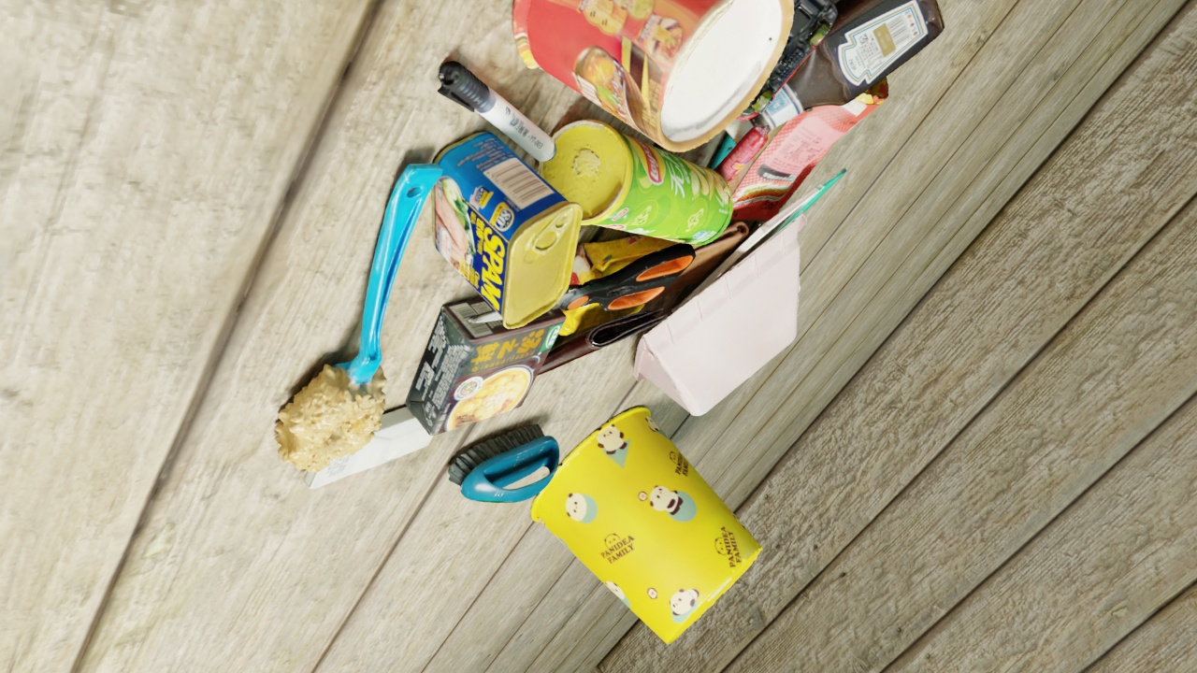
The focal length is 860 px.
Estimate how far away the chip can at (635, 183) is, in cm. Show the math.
Edge pixels: (554, 140), (731, 219)
Physical span across the view ≈ 15.3 cm
Apparent span = √((731 − 554)² + (219 − 140)²) = 194 px
Distance from the camera = focal length × physical span / apparent span = 860 × 15.3 / 194 = 67.8 cm
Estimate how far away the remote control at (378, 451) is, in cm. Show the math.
Edge pixels: (305, 481), (427, 432)
Physical span across the view ≈ 10.8 cm
Apparent span = √((427 − 305)² + (481 − 432)²) = 131 px
Distance from the camera = focal length × physical span / apparent span = 860 × 10.8 / 131 = 70.9 cm
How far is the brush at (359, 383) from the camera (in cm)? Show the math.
Edge pixels: (442, 170), (293, 465)
Physical span across the view ≈ 22.0 cm
Apparent span = √((442 − 293)² + (465 − 170)²) = 330 px
Distance from the camera = focal length × physical span / apparent span = 860 × 22.0 / 330 = 57.3 cm
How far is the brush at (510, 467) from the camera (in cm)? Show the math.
Edge pixels: (451, 481), (556, 442)
Physical span across the view ≈ 11.9 cm
Apparent span = √((556 − 451)² + (481 − 442)²) = 112 px
Distance from the camera = focal length × physical span / apparent span = 860 × 11.9 / 112 = 91.4 cm
